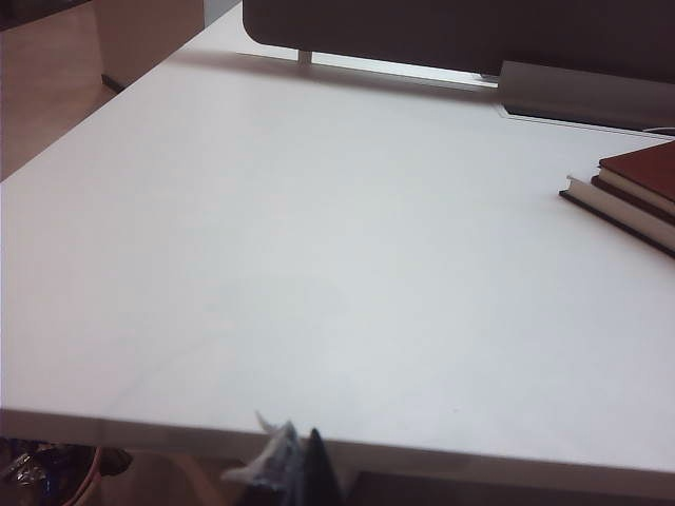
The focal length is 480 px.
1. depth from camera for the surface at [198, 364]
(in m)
0.270 m
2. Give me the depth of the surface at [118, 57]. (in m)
2.205 m
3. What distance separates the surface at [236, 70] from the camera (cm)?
73.4 cm
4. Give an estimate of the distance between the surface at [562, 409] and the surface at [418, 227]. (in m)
0.194 m
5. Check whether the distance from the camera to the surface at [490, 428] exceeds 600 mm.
No
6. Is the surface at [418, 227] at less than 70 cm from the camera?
Yes
